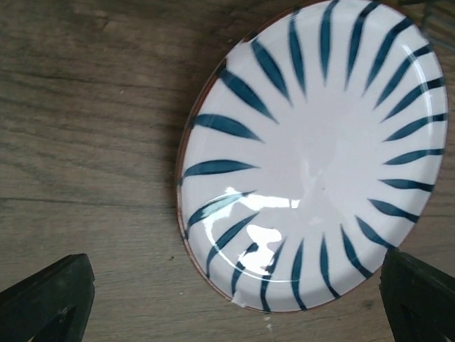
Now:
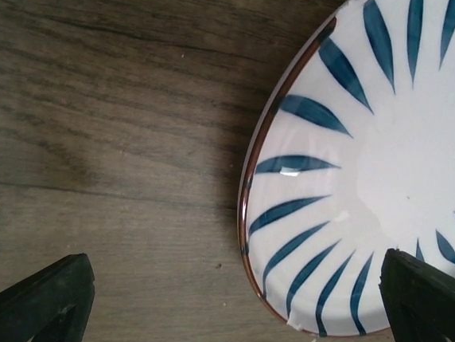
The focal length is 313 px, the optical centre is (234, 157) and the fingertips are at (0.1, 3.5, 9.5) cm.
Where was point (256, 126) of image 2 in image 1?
[180, 140]
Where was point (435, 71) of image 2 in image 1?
[322, 87]
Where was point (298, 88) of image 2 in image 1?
[209, 108]
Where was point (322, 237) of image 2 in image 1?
[254, 227]
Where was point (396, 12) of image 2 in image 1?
[278, 48]
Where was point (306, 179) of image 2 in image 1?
[231, 179]
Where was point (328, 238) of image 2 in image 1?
[260, 228]
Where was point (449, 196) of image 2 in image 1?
[360, 185]
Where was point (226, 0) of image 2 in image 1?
[150, 50]
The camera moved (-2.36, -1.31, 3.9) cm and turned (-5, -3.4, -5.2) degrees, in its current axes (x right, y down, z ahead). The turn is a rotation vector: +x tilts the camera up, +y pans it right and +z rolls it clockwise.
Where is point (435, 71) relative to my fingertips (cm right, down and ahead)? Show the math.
Same point in image 1: (322, 87)
Lens distortion: small
Corrected for the turn = (322, 87) rotated by (5, 3.4, 5.2) degrees = (352, 66)
Shift in x = 352 - 435 = -83 px
Pixels from centre = 352 - 234 = 118 px
Depth = (focal length · move right - pixels from centre · move ahead) / shift = (313 · (-2.36) - 118 · 3.9) / (-83) = (-738.68 - 460.2) / (-83) = -1198.88 / (-83) = 14.4 cm
Right of the camera = (x - centre x) · depth / focal length = (435 - 234) · 14.4 / 313 = 9.2 cm
Down from the camera = (y - centre y) · depth / focal length = (71 - 157) · 14.4 / 313 = -4.0 cm
Offset = (right, down, depth) - fingertips = (9.2, -4.0, 14.4) - (0.1, 3.5, 9.5) = (9.1, -7.5, 4.9) cm
Would closing now pinch that exact spot? no
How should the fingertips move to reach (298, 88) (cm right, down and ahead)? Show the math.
Same point in image 1: (209, 108)
Lens distortion: small
Corrected for the turn = (209, 108) rotated by (5, 3.4, 5.2) degrees = (233, 78)
Shift in x = 233 - 298 = -65 px
Pixels from centre = 233 - 234 = -1 px
Depth = (focal length · move right - pixels from centre · move ahead) / shift = (313 · (-2.36) - (-1) · 3.9) / (-65) = (-738.68 - (-3.9)) / (-65) = -734.78 / (-65) = 11.3 cm
Right of the camera = (x - centre x) · depth / focal length = (298 - 234) · 11.3 / 313 = 2.3 cm
Down from the camera = (y - centre y) · depth / focal length = (88 - 157) · 11.3 / 313 = -2.5 cm
Offset = (right, down, depth) - fingertips = (2.3, -2.5, 11.3) - (0.1, 3.5, 9.5) = (2.2, -6.0, 1.8) cm
Would closing now pinch that exact spot? no
